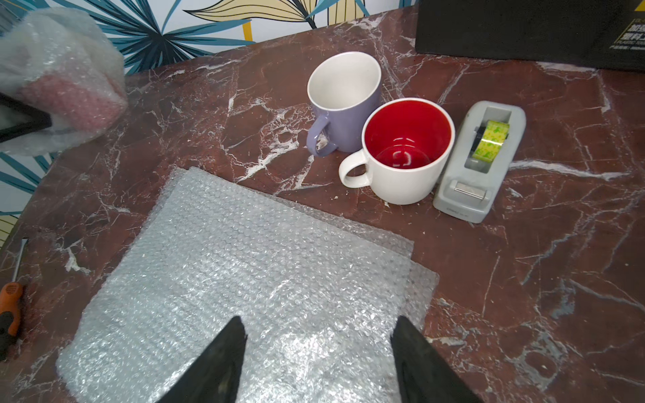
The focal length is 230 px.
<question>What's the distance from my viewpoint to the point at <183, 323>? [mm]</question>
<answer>around 288 millimetres</answer>
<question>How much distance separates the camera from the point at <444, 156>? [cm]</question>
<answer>around 20.4 centimetres</answer>
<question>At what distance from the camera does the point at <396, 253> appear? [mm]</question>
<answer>around 259 millimetres</answer>
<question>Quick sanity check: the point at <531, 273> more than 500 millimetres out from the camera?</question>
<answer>no</answer>
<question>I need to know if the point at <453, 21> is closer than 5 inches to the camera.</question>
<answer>no</answer>
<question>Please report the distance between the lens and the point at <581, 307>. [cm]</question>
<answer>around 20.3 centimetres</answer>
